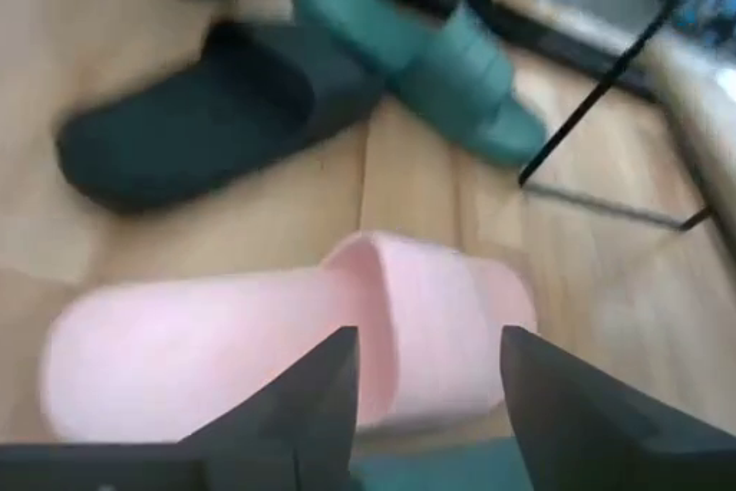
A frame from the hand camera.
> If we want the gripper closer to the black slide @ x=273, y=91, do we nudge it right or left?
Left
> Horizontal direction for moving the black slide @ x=273, y=91 to the teal slide @ x=445, y=66? (left/right)
Right
